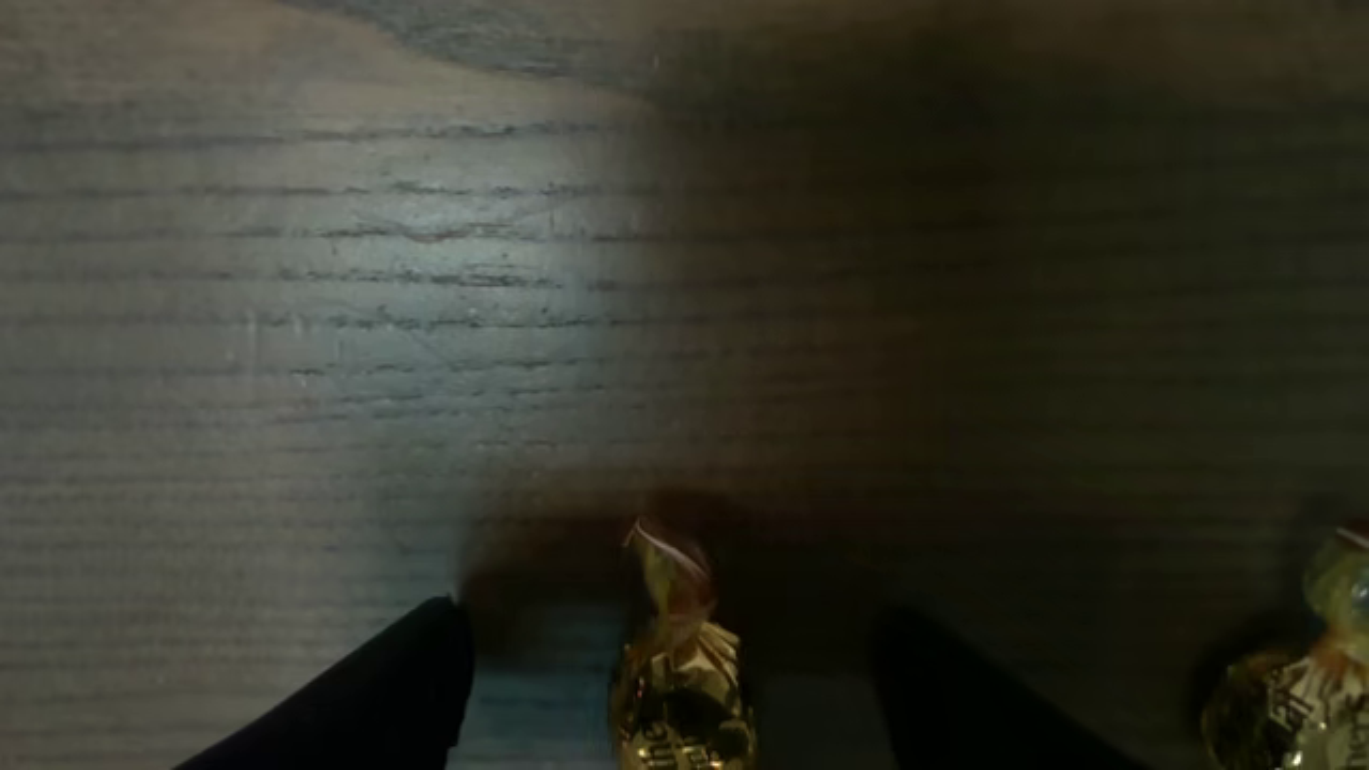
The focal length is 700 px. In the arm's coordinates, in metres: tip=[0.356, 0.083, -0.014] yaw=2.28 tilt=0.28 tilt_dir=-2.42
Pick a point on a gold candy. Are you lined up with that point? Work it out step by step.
Gold candy: pixel (681, 696)
Going straight down, the gripper lands at: (682, 606)
Gap right in the image ≈ 0.000 m
Gap up in the image ≈ -0.004 m
Image right, in the arm's axes = (cos(yaw), sin(yaw)) = (cos(2.28), sin(2.28)) = (-0.651, 0.759)
Image up, in the arm's axes = (-sin(yaw), cos(yaw)) = (-0.759, -0.651)
Move = gap right · image right + gap up · image up = 0.000 · (-0.651, 0.759) + (-0.004) · (-0.759, -0.651) = (0.003, 0.003) m
Target = tip + move = (0.356, 0.083) + (0.003, 0.003) = (0.359, 0.086) m
Distance to move = √(0.003² + 0.003²) = 0.004 m
Lined up (within 0.02 m)? 0.004 < 0.02, so yes
